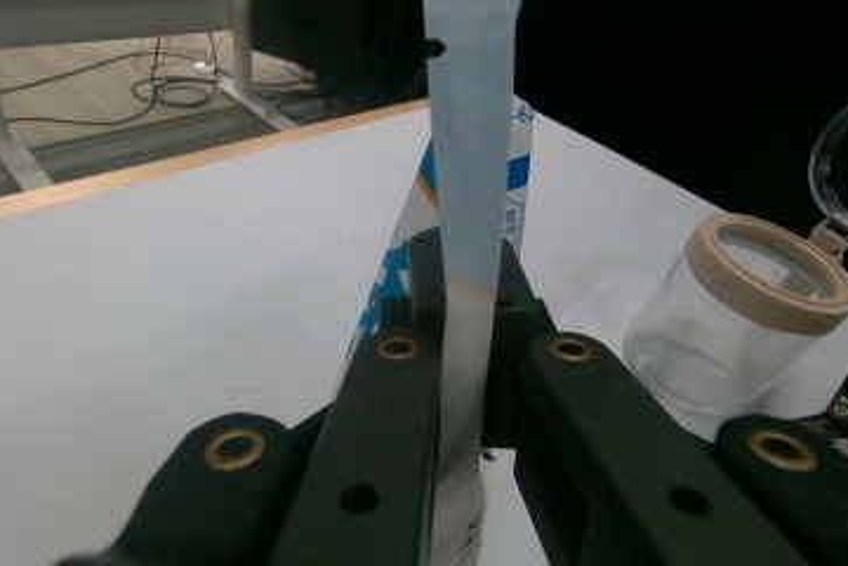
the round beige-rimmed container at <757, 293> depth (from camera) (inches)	9.4
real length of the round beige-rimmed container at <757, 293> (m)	0.114
